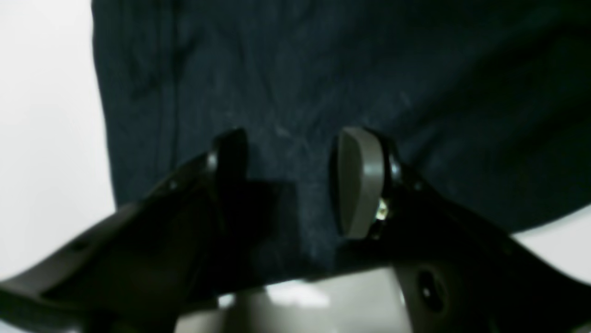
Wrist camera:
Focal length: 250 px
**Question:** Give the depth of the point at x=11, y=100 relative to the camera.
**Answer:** The point at x=11, y=100 sits about 0.106 metres away.

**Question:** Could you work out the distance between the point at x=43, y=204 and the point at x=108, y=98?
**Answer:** Close to 0.051 metres.

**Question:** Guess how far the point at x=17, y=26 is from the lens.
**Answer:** Its depth is about 0.111 metres.

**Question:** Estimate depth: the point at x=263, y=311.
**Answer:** The point at x=263, y=311 sits about 0.102 metres away.

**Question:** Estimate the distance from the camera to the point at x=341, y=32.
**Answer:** The depth is 0.115 metres.

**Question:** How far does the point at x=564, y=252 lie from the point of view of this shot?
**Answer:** Its depth is about 0.111 metres.

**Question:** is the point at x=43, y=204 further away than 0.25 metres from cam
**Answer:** no

